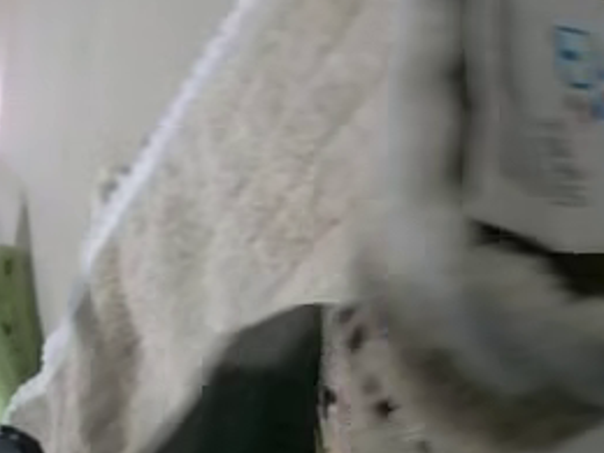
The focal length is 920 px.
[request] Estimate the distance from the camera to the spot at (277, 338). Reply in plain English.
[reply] It's about 3.3 in away.
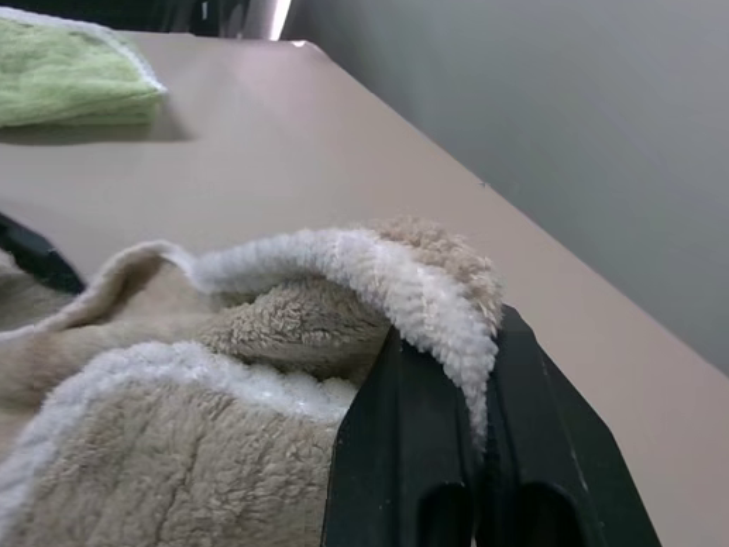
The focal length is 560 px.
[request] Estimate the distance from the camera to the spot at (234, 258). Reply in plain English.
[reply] It's about 4.3 in away.
